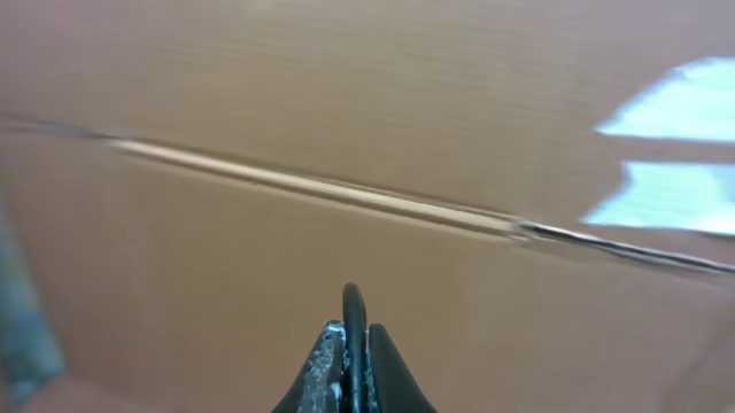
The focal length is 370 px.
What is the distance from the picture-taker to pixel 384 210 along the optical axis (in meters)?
0.322

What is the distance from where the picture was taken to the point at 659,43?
0.222 meters

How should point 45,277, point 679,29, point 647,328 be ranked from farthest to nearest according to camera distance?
point 45,277
point 647,328
point 679,29

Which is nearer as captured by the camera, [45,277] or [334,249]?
[334,249]

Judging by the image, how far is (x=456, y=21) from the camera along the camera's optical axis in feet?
0.804

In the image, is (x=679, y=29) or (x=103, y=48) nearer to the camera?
(x=679, y=29)

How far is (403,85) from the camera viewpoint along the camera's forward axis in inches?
10.69

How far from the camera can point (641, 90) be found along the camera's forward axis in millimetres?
235

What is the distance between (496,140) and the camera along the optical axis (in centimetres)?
27.2

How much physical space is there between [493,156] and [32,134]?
0.456 m

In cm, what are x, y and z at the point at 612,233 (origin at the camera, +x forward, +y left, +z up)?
(28.2, -18.9, -2.2)

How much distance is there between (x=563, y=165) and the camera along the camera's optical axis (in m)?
0.268

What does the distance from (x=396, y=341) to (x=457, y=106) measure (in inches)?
9.79

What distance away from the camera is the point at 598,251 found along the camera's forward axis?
29.1cm

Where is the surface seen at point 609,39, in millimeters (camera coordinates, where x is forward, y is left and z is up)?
(227, -151, 102)

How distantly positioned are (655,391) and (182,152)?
0.493 meters

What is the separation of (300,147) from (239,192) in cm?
8.2
